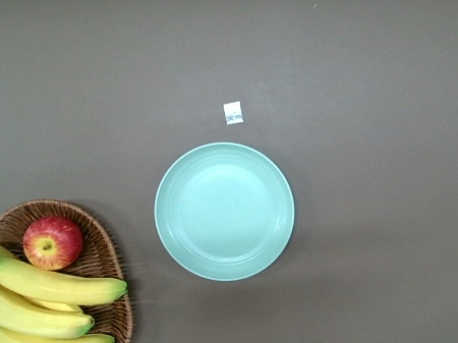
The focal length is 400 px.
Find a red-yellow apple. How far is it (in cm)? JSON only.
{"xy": [52, 241], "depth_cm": 52.8}
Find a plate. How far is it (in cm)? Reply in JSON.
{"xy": [224, 199], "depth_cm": 57.5}
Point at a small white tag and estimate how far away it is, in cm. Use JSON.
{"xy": [233, 109], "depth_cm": 56.5}
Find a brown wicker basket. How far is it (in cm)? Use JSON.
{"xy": [97, 261], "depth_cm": 59.1}
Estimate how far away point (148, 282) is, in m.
0.601
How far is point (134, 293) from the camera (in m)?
0.605
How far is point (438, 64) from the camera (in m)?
0.545
